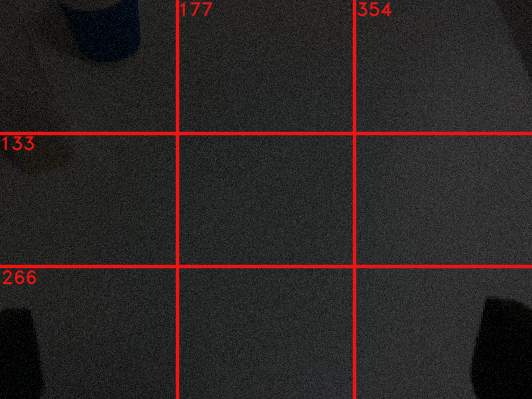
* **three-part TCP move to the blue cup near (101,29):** Left by 120 mm, up by 46 mm and forward by 386 mm
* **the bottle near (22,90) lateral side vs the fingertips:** Left
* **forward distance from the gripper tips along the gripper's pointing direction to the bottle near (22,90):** 262 mm
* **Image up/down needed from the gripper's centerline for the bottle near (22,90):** Up
